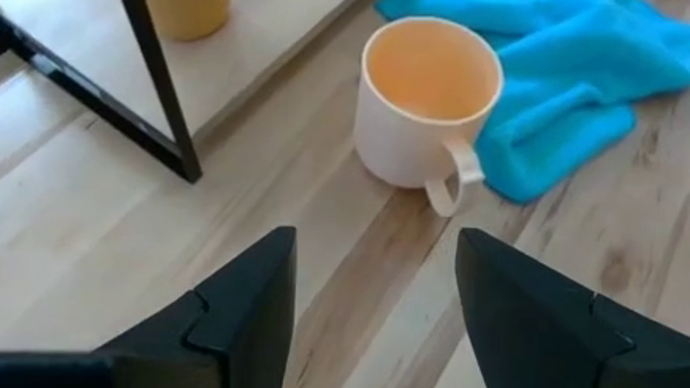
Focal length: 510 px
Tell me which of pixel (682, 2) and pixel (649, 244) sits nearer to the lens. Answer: pixel (649, 244)
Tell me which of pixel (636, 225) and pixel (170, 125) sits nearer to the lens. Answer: pixel (170, 125)
